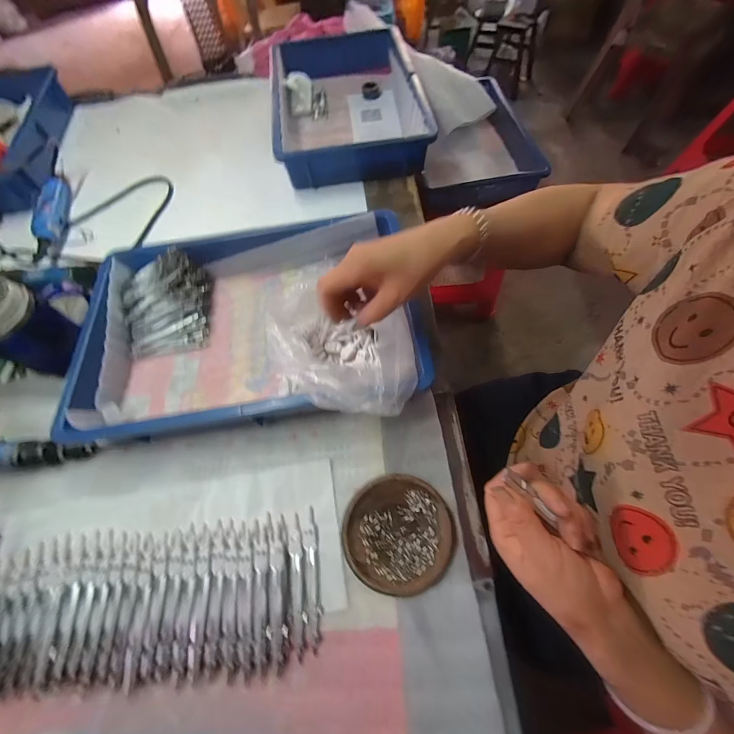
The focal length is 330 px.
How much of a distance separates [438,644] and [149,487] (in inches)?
14.31

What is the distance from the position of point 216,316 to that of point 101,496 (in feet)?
0.896

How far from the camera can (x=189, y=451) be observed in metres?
0.416

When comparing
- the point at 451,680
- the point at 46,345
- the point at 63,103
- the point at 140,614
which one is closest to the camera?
the point at 451,680

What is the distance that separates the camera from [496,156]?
0.877 meters

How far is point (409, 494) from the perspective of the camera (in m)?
0.366

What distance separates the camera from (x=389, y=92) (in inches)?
28.87

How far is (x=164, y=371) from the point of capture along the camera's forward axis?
0.463 metres

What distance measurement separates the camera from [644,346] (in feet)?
0.834

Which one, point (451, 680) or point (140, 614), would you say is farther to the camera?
point (140, 614)

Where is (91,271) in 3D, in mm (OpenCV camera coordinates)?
(-479, -166, 566)

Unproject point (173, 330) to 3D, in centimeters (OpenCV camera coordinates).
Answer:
(-28.4, -5.4, 47.8)

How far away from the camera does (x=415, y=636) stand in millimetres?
311

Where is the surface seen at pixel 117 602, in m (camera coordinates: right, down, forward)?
(-0.259, 0.244, 0.339)

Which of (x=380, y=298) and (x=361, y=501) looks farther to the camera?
(x=361, y=501)

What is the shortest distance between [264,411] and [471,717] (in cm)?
33.1

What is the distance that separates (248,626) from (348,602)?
0.331 ft

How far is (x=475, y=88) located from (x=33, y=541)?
1275mm

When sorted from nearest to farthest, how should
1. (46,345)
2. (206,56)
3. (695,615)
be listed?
(695,615)
(46,345)
(206,56)

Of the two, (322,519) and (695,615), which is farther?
(322,519)

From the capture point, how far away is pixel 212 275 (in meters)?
0.516

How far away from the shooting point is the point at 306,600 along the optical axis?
0.336m

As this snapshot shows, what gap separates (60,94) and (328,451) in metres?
1.142
